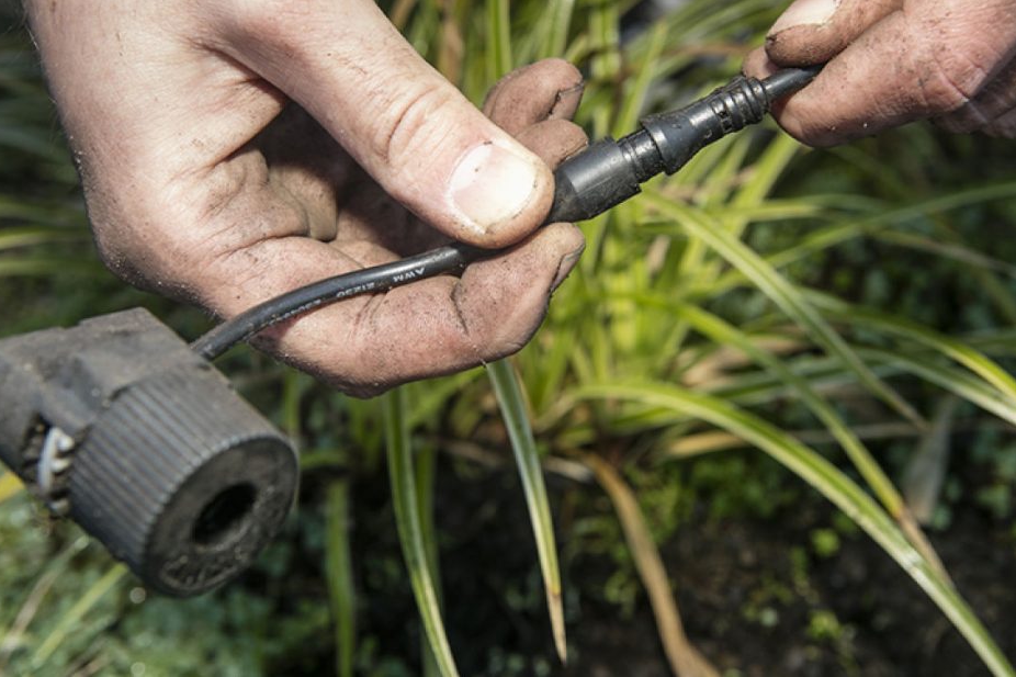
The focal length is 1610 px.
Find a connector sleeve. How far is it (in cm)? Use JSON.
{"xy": [593, 181], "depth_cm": 36.2}
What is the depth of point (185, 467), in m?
0.30
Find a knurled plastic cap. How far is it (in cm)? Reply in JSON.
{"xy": [181, 482], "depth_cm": 30.1}
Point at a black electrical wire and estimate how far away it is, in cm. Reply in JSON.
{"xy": [569, 205], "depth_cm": 36.5}
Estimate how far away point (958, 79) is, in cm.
36.3
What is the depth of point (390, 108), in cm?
35.7
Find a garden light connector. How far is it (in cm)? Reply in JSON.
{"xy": [196, 432], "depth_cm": 30.5}
